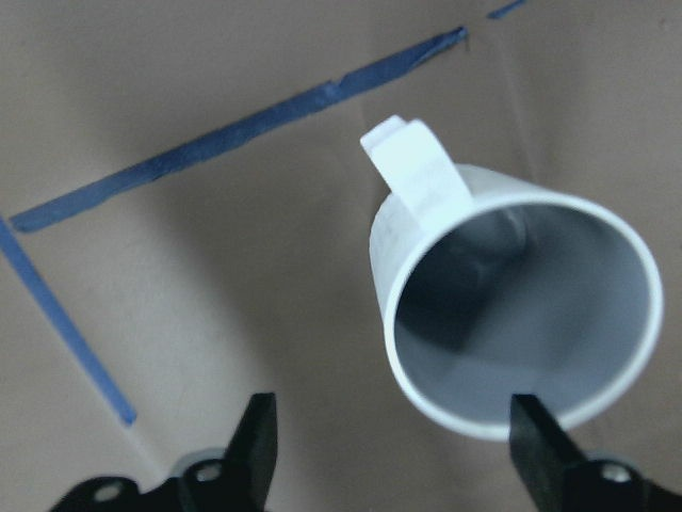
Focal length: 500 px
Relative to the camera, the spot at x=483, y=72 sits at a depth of 0.217 m.
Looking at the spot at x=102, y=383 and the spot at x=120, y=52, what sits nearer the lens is the spot at x=120, y=52.
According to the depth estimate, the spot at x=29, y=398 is 0.262 m from the camera.
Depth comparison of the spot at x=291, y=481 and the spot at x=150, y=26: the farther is the spot at x=291, y=481.
